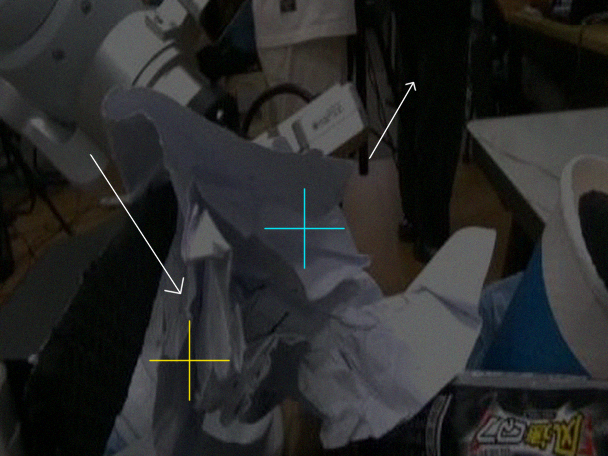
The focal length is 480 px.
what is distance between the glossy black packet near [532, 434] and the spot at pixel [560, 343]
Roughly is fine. 3 centimetres
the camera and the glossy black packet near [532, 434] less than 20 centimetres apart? yep
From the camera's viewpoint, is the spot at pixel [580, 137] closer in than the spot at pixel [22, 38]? nope
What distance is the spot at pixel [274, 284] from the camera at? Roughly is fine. 15 centimetres
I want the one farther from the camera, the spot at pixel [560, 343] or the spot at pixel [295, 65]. the spot at pixel [295, 65]
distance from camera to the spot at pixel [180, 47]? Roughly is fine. 28 centimetres
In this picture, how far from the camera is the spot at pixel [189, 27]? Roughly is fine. 29 centimetres
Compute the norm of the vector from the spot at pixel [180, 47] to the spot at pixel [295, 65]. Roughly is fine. 102 centimetres
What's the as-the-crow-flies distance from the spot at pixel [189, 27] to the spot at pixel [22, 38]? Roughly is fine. 9 centimetres
